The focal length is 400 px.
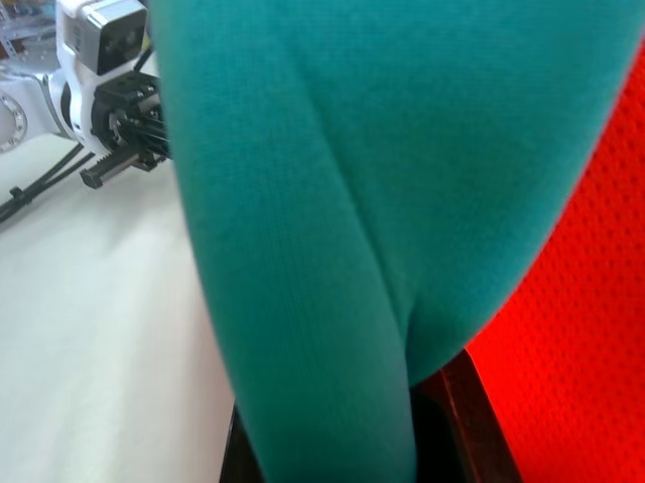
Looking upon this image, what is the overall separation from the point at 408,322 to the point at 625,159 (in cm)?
7.9

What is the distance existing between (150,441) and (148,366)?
0.04 meters

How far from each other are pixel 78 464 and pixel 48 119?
236 millimetres

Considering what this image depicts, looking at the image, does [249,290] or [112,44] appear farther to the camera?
[112,44]

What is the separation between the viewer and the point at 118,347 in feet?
0.80

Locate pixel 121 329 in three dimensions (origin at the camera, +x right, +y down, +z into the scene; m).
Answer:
(-0.126, 0.057, 0.254)

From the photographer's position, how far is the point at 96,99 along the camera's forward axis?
0.26 m

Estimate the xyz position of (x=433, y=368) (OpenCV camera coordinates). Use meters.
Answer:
(0.019, 0.021, 0.063)

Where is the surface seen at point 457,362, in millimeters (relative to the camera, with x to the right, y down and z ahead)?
(23, 20, 66)

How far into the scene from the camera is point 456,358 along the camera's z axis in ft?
0.22

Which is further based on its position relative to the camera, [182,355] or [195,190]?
[182,355]

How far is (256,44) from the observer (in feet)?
0.16

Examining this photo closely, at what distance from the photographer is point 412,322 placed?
0.06m

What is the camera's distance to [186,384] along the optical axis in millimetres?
224

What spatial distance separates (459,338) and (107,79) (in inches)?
11.12

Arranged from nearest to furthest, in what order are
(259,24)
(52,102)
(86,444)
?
(259,24) < (86,444) < (52,102)

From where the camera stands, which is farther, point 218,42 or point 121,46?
point 121,46

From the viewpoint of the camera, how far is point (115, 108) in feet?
0.86

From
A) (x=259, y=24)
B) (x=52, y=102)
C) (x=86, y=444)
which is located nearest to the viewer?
(x=259, y=24)

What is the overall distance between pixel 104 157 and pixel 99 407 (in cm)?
15.2

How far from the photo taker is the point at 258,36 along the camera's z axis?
0.157ft

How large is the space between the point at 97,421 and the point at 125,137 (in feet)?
0.59

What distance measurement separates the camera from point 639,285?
4.06 inches
